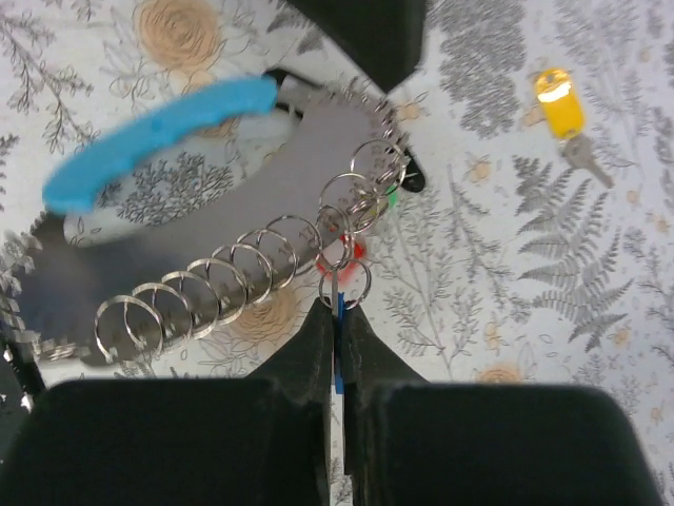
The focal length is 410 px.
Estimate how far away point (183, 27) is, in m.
0.20
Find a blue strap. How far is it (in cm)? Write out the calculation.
Location: (74, 187)
Edges: (44, 203), (270, 78)
Size in the image = sqrt((270 - 44)^2 + (203 - 78)^2) = 258 px
Physical size ≈ 11.6 cm
Depth = focal length * physical size / size in the image = 410 * 11.6 / 258 = 18.4 cm
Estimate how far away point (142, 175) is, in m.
0.20
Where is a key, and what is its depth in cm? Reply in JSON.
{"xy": [576, 152], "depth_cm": 29.0}
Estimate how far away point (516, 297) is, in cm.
27.9
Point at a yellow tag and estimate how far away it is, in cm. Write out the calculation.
Location: (555, 90)
Edges: (548, 69), (571, 138)
Size in the image = sqrt((571 - 548)^2 + (138 - 69)^2) = 73 px
Physical size ≈ 4.9 cm
Depth = focal length * physical size / size in the image = 410 * 4.9 / 73 = 27.5 cm
